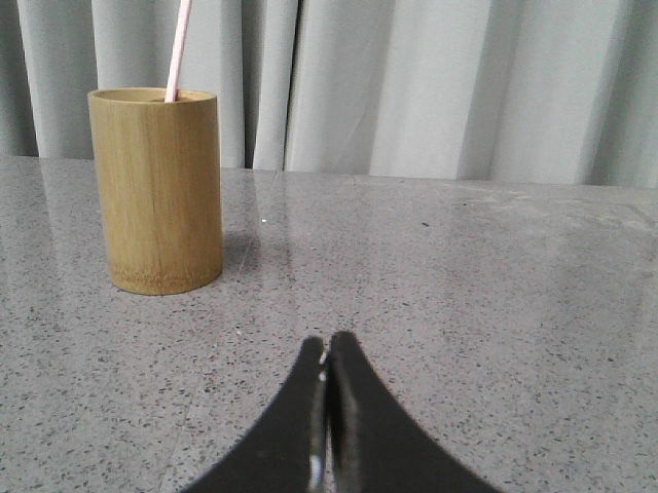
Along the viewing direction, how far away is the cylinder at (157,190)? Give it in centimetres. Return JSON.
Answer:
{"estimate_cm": 31.7}
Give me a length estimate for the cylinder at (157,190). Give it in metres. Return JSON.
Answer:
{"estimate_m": 0.148}
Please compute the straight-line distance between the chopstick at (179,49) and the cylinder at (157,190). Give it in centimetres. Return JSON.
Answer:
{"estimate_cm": 10.4}
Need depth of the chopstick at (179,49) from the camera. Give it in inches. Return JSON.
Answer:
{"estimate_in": 13.7}
